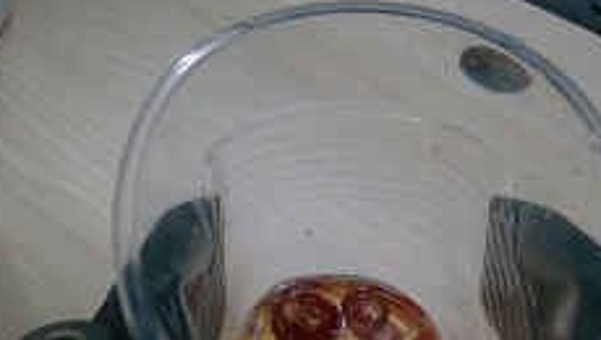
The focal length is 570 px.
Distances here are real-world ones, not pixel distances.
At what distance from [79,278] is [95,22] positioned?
19.5cm

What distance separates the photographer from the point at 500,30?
0.41 m

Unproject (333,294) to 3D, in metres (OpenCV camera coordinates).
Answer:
(0.007, 0.028, 0.127)

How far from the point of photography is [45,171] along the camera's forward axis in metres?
0.30

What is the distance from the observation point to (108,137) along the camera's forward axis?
1.044 ft

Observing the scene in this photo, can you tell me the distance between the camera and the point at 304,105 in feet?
0.47

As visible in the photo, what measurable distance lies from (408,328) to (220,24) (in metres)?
0.31

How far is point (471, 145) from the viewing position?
0.14 meters

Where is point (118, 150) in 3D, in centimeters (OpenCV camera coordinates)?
(-9.9, -1.0, 31.3)

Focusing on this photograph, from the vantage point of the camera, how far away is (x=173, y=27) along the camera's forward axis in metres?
0.39

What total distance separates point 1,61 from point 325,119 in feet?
0.93

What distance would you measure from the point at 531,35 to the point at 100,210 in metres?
0.31

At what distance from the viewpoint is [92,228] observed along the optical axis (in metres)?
0.28

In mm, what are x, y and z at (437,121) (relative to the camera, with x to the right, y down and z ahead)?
(34, -12, 141)

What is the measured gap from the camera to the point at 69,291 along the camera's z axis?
257 mm

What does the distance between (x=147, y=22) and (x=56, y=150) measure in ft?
0.39

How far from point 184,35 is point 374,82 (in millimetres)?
269

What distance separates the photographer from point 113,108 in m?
0.33
